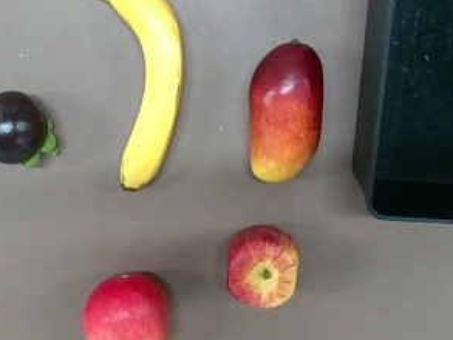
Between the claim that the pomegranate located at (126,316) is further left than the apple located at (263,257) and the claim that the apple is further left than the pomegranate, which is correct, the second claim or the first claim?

the first claim

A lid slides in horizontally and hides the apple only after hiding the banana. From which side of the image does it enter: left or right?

left

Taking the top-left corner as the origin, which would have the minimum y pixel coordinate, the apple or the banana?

the banana

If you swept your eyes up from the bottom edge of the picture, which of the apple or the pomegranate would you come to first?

the pomegranate

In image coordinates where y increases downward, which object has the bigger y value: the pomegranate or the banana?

the pomegranate

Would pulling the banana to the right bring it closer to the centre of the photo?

yes

